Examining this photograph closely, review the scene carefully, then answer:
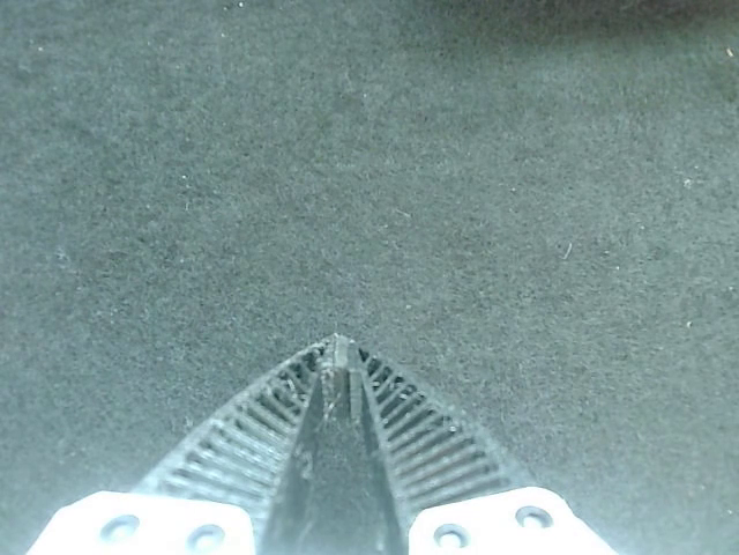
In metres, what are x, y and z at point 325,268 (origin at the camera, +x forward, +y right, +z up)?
(0.150, -0.011, 0.000)

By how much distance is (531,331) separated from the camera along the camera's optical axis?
0.463ft

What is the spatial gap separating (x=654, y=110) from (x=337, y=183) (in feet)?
0.291

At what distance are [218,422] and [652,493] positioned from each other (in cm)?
11.0

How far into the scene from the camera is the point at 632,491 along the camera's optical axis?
0.439 feet

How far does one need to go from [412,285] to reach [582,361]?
0.049m

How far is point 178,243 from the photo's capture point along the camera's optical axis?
0.511 ft

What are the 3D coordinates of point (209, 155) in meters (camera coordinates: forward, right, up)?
(0.158, -0.046, 0.034)

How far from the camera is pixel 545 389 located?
13.9 centimetres

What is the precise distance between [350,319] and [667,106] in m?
0.104

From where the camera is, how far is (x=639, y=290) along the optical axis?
13.9cm

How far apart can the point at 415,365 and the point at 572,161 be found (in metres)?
0.071

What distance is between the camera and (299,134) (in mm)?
156

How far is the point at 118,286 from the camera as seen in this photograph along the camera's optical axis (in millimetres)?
156

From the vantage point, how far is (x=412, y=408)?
0.103m

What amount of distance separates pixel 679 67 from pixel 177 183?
0.479ft

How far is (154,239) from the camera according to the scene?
15.7 cm

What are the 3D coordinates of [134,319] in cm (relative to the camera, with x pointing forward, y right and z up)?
(15.4, -6.7, -1.5)
